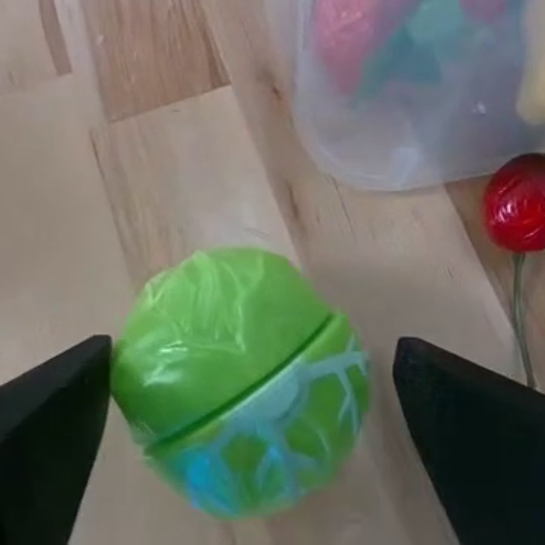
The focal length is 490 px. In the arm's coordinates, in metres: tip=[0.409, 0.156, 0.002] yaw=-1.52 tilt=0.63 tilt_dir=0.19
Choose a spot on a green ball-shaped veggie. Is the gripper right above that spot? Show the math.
Green ball-shaped veggie: pixel (239, 379)
Where the gripper would land: (265, 362)
Error right in the image: about -0.004 m
Error up in the image: about -0.006 m
Image right, in the arm's axes = (cos(yaw), sin(yaw)) = (cos(-1.52), sin(-1.52)) = (0.051, -0.999)
Image up, in the arm's axes = (-sin(yaw), cos(yaw)) = (0.999, 0.051)
Move = error right * image right + error up * image up = -0.004 * (0.051, -0.999) + (-0.006) * (0.999, 0.051) = (-0.006, 0.004) m
New position = tip + move = (0.409, 0.156) + (-0.006, 0.004) = (0.403, 0.160) m
Length of the move = sqrt((-0.006)^2 + 0.004^2) = 0.007 m
Lined up (within 0.02 m)? 0.007 < 0.02, so yes
